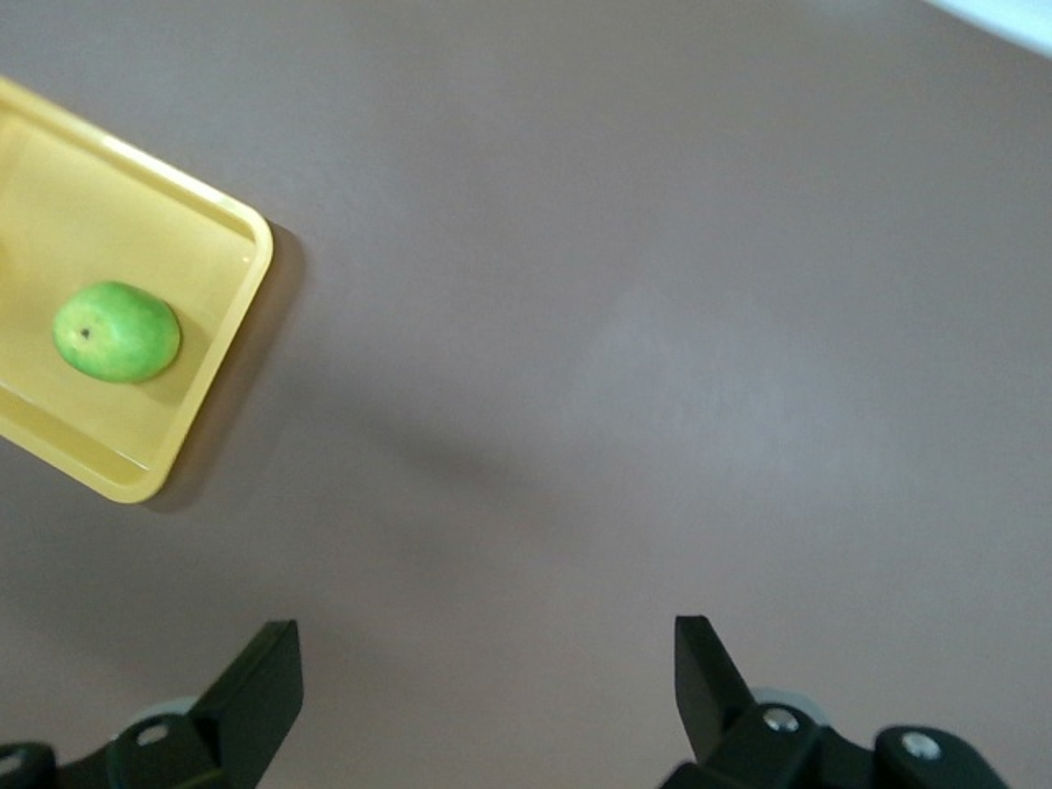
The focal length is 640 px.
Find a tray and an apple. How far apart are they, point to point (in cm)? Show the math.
Tray: pixel (92, 212), depth ≈ 54.6 cm
Apple: pixel (115, 329), depth ≈ 46.8 cm
Gap in the image plane ≈ 13.1 cm
Depth gap = 54.6 - 46.8 = 7.8 cm
Total distance = sqrt(gap in the image plane^2 + depth gap^2) = sqrt(13.1^2 + 7.8^2) = 15.2 cm
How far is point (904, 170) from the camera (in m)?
0.464
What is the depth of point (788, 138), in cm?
47.5
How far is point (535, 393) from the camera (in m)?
0.498
